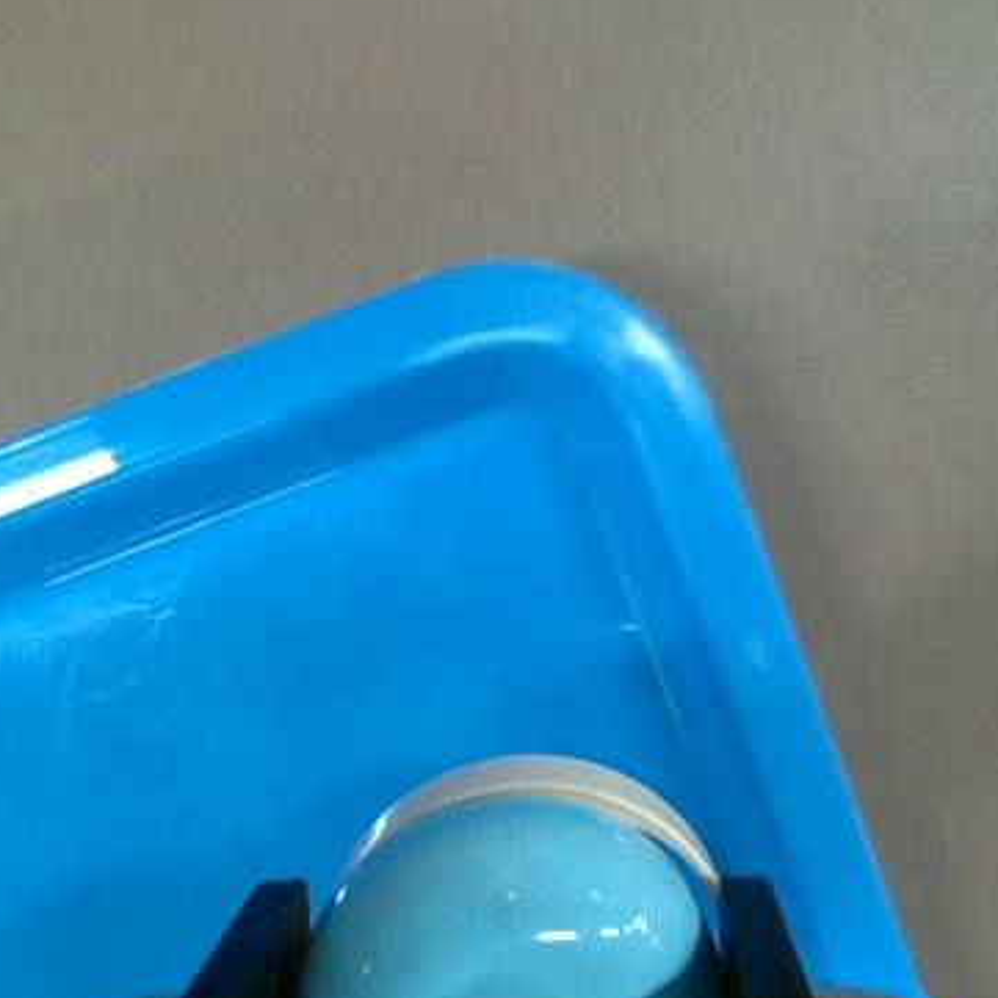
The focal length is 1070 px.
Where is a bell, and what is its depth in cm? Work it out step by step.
Pixel: (504, 930)
Edges: (305, 974), (720, 974)
Apparent size = 720 - 305 = 415 px
Real size ≈ 5.3 cm
Distance from the camera = focal length · real size / apparent size = 1070 · 5.3 / 415 = 13.7 cm
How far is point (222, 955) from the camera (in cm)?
13.3
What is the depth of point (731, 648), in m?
0.189
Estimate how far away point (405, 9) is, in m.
0.208
